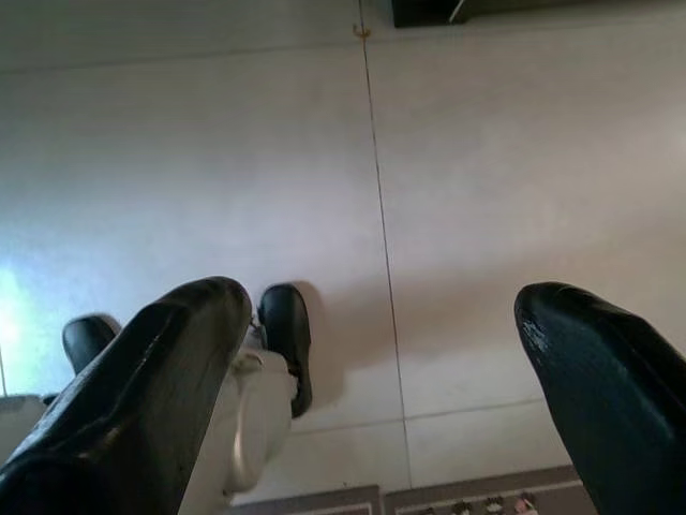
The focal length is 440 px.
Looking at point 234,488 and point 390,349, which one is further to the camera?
point 390,349

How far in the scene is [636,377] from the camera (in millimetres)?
64

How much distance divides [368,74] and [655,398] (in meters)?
0.65

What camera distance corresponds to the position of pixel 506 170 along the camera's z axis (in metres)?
0.66

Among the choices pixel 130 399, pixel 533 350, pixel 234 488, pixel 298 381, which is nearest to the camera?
pixel 130 399

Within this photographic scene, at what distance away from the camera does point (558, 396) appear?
0.09 metres

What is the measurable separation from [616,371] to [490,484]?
722 millimetres

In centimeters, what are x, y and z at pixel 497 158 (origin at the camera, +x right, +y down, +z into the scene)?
(24.2, -14.7, 65.6)

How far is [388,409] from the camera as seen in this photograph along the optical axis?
66.2cm

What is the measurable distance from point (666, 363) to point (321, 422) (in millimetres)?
644

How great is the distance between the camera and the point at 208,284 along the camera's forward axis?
0.299 ft

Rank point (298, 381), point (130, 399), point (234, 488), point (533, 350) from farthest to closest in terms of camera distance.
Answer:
point (298, 381) → point (234, 488) → point (533, 350) → point (130, 399)

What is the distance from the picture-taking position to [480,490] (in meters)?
0.67

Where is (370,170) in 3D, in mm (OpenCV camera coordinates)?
(46, -126, 645)

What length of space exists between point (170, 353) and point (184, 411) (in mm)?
13

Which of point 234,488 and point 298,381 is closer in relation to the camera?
point 234,488

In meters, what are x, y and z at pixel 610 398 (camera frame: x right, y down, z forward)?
(0.044, 0.023, 0.069)

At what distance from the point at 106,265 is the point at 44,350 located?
152 millimetres

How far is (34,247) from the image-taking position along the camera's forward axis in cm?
61.3

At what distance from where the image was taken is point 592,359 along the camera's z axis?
0.07m

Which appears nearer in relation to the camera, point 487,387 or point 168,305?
point 168,305

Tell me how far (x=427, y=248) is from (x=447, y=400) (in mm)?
239

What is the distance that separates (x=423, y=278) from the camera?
657mm
